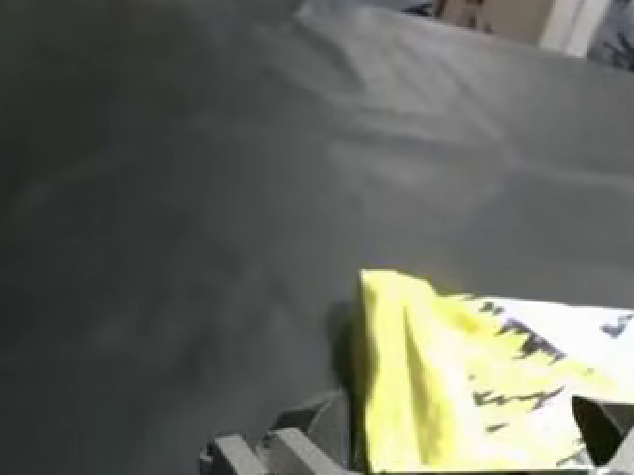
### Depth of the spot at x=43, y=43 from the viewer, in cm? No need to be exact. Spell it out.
Forty-one centimetres

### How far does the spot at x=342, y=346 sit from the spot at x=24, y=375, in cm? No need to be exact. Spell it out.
Twelve centimetres

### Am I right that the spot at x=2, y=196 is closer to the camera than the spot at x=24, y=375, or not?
No

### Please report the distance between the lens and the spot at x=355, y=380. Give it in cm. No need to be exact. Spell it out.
Twenty-seven centimetres

